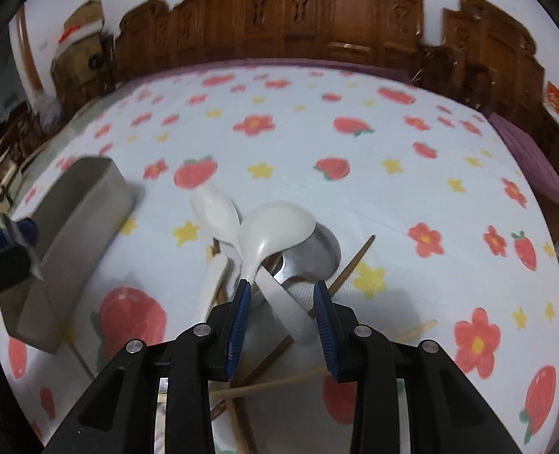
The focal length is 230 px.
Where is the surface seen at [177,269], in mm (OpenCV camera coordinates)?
(-78, 32, 161)

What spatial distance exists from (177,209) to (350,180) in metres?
0.163

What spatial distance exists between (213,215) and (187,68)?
1.360m

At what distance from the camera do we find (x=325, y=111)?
292 mm

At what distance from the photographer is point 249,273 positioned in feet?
0.441

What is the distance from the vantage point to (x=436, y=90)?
1.589 feet

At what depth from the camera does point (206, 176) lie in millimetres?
222

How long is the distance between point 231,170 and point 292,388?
0.199 m

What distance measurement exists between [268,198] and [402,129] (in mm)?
220

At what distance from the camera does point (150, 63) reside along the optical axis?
3.625 ft

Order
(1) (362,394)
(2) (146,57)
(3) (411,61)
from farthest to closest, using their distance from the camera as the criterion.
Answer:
(2) (146,57) > (3) (411,61) > (1) (362,394)

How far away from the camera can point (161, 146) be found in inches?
10.72

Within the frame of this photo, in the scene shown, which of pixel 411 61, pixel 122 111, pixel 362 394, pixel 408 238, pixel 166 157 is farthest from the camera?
pixel 411 61

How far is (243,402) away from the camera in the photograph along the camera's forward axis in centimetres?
10.5

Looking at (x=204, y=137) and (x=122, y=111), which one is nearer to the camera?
(x=204, y=137)

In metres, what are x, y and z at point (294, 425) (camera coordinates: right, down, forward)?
(0.008, 0.115, 0.095)

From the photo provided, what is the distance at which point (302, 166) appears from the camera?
219 millimetres

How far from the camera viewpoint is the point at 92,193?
14.8cm

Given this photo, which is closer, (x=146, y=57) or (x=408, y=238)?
(x=408, y=238)

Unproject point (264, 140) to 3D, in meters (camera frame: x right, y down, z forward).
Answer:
(-0.017, -0.100, 0.252)

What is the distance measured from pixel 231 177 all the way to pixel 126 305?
0.500ft

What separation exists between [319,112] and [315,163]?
4.77 inches

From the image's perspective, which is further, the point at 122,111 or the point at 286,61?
the point at 286,61
